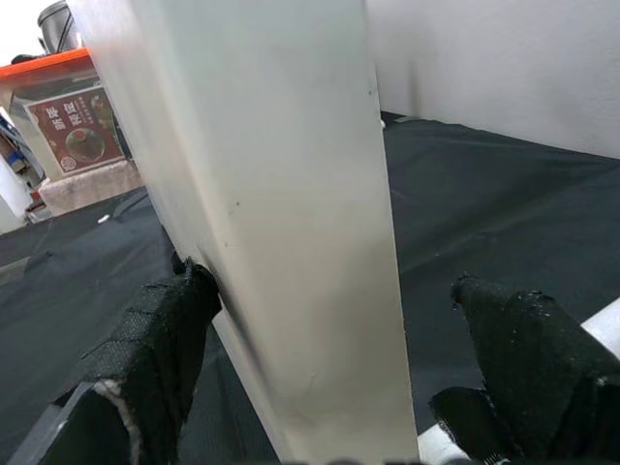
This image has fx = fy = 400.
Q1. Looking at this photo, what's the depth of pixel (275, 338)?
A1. ~8.4 cm

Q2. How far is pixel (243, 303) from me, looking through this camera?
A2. ~8.0 cm

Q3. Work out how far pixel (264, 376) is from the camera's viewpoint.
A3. ~9.4 cm

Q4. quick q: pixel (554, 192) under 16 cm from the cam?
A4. No

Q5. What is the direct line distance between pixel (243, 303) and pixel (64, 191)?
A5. ~110.7 cm

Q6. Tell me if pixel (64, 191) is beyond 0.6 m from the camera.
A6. Yes

